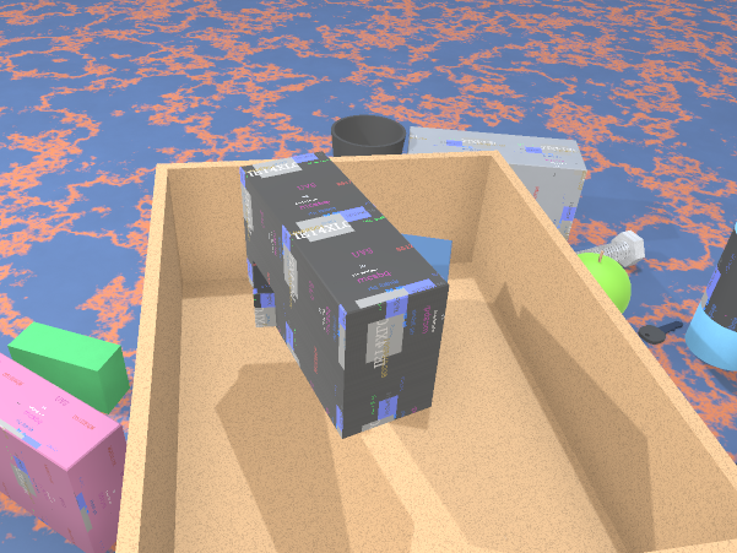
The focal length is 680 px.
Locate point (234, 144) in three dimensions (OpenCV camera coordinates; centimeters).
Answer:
(-17.1, -16.9, 86.9)

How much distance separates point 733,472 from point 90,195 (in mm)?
664

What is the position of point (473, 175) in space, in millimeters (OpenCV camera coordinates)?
(95, -91, 621)

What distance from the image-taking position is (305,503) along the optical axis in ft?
1.462

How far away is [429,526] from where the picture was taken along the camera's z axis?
438mm

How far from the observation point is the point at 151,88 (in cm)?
99.8

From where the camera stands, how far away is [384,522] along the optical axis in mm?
438

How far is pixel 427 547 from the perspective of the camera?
1.397ft

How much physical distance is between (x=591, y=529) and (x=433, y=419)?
0.429ft

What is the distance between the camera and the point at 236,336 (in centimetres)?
57.2

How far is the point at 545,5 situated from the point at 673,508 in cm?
132.5

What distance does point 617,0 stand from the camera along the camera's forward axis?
1.545 m

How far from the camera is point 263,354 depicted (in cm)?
55.6

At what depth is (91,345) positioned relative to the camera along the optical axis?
494 mm

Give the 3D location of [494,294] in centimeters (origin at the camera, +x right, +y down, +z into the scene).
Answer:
(11.6, 1.7, 62.6)
